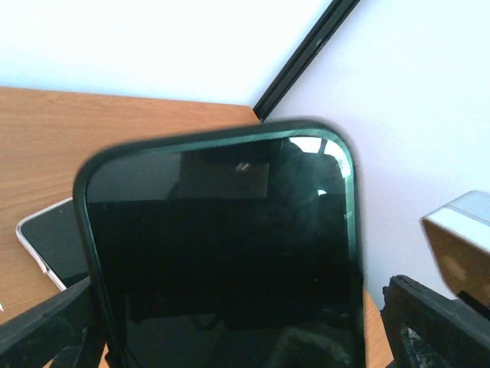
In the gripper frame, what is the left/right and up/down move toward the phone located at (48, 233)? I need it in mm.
You'd move 202 millimeters left and 101 millimeters down.
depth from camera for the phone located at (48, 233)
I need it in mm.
About 304 millimeters.
